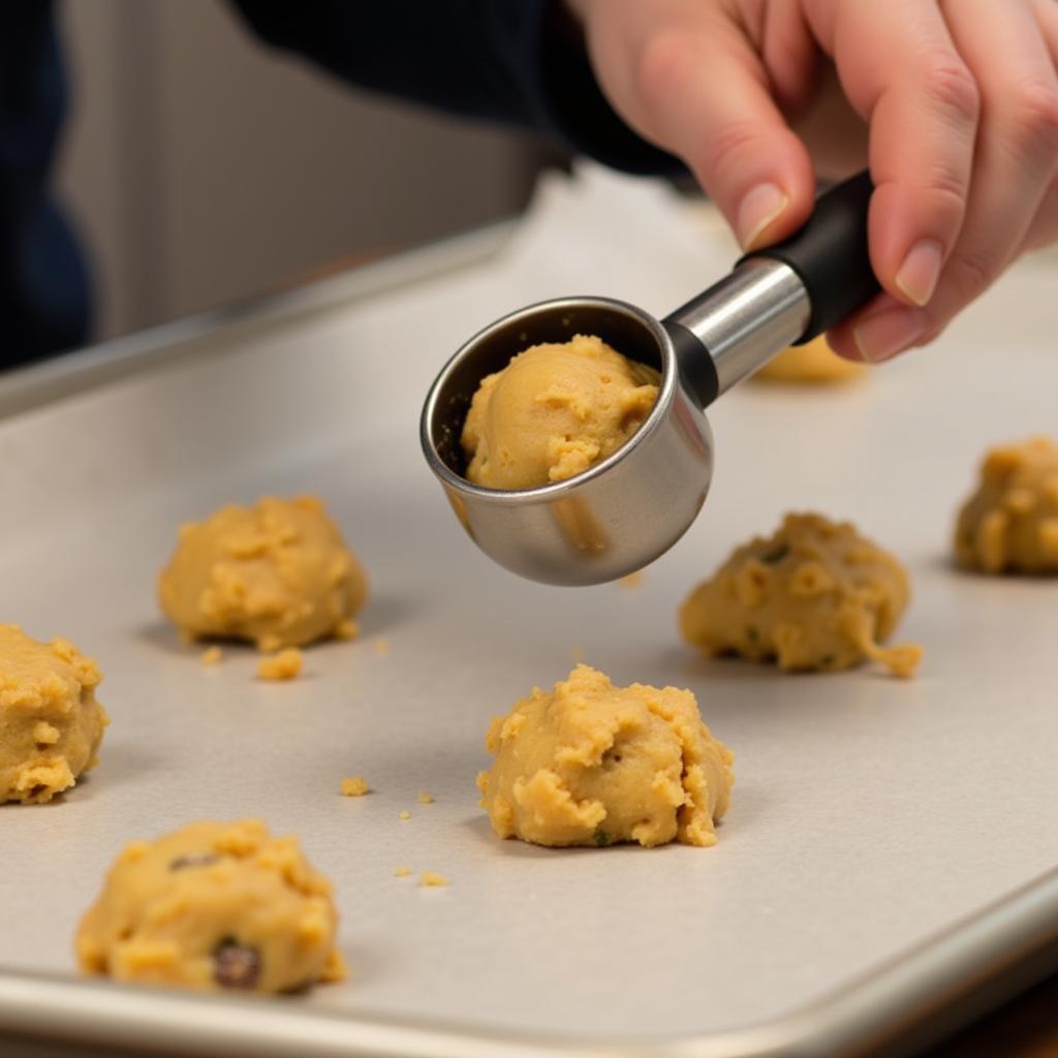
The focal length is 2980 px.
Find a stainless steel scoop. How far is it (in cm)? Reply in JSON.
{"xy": [675, 425], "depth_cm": 51.5}
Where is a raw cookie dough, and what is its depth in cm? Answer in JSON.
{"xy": [214, 914], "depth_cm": 44.0}
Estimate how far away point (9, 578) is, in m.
0.662
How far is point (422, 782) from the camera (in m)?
0.537
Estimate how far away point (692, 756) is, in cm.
50.6
